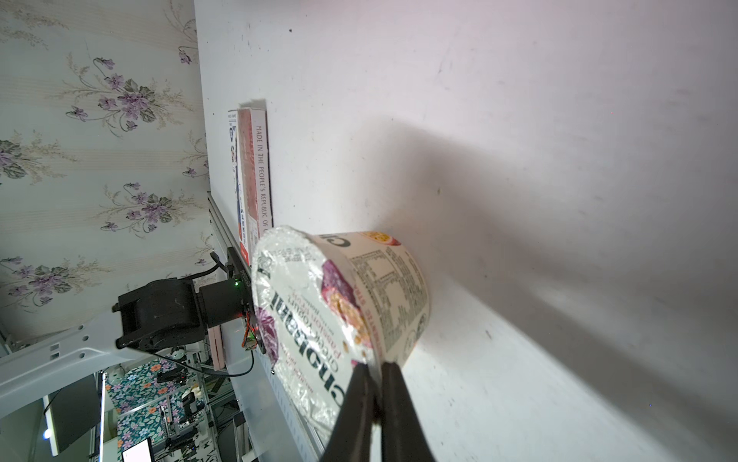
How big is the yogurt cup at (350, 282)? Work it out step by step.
True size ~ 8.5 cm
Endpoints: (270, 361), (395, 239)
Size in the image = sqrt((395 - 270)**2 + (361 - 239)**2) = 175 px
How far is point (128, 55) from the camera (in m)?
0.463
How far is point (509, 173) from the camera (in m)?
0.093
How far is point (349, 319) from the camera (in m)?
0.086
